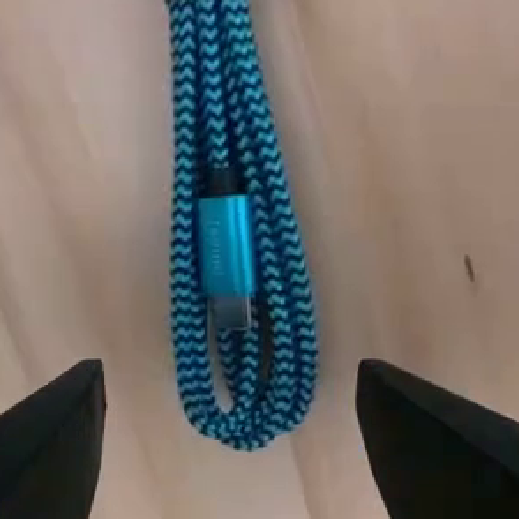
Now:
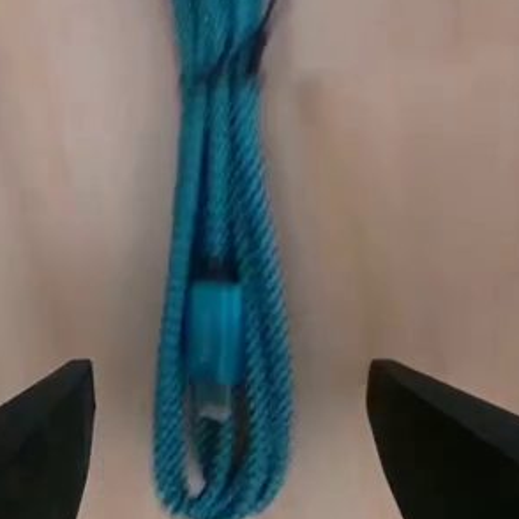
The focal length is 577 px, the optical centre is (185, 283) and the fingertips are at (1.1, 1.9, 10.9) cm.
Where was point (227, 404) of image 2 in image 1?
[248, 315]
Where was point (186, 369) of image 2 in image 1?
[202, 289]
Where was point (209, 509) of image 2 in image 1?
[240, 427]
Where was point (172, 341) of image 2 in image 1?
[184, 265]
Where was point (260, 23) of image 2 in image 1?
out of view
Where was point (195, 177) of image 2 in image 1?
[190, 91]
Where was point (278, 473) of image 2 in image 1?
[305, 390]
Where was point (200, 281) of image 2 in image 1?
[205, 196]
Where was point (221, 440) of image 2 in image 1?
[247, 354]
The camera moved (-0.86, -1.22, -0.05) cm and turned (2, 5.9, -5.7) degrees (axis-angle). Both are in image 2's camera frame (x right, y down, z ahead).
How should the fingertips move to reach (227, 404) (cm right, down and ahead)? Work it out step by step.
Match in image 1: (248, 315)
Lens distortion: small
Corrected for the turn = (248, 315) rotated by (-2, -5.9, 5.7) degrees = (184, 338)
Disparity in y = 338 - 404 = -66 px
Pixels from centre = 338 - 283 = 55 px
Depth = (focal length × move down - pixels from centre × move ahead) / disparity = (577 × (-1.22) - 55 × (-0.05)) / (-66) = (-703.94 - (-2.75)) / (-66) = -701.19 / (-66) = 10.6 cm
Right of the camera = (x - centre x) × depth / focal length = (227 - 185) × 10.6 / 577 = 0.8 cm
Down from the camera = (y - centre y) × depth / focal length = (404 - 283) × 10.6 / 577 = 2.2 cm
Offset = (right, down, depth) - fingertips = (0.8, 2.2, 10.6) - (1.1, 1.9, 10.9) = (-0.3, 0.3, -0.3) cm
Would closing now pinch that exact spot? yes
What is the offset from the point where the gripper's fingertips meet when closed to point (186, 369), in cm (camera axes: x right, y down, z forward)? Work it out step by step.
Match in image 1: (202, 289)
Lens distortion: small
Corrected for the turn = (202, 289) rotated by (-2, -5.9, 5.7) degrees = (141, 308)
Disparity in y = 308 - 369 = -61 px
Pixels from centre = 308 - 283 = 25 px
Depth = (focal length × move down - pixels from centre × move ahead) / disparity = (577 × (-1.22) - 25 × (-0.05)) / (-61) = (-703.94 - (-1.25)) / (-61) = -702.69 / (-61) = 11.5 cm
Right of the camera = (x - centre x) × depth / focal length = (186 - 185) × 11.5 / 577 = 0.0 cm
Down from the camera = (y - centre y) × depth / focal length = (369 - 283) × 11.5 / 577 = 1.7 cm
Offset = (right, down, depth) - fingertips = (0.0, 1.7, 11.5) - (1.1, 1.9, 10.9) = (-1.1, -0.2, 0.6) cm
Would closing now pinch that exact spot? maybe
